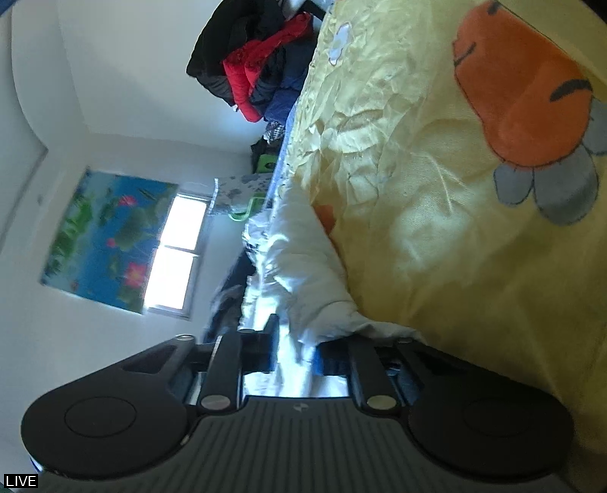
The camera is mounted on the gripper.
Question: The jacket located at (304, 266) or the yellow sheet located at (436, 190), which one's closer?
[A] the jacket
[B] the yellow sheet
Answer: B

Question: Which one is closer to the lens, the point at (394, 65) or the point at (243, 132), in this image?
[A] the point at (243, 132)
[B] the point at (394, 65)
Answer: B

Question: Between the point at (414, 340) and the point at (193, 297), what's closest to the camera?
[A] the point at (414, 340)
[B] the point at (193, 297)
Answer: A

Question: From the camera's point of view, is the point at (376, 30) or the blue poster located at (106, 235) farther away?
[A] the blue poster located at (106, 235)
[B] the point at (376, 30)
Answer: A

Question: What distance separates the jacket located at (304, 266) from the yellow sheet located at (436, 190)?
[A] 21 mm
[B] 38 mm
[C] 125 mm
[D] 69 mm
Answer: D

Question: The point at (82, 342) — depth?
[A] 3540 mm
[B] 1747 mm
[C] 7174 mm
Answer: B

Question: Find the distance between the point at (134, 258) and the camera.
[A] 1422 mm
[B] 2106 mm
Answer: B

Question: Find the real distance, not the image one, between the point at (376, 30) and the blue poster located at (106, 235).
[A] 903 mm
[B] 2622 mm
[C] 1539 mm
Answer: B

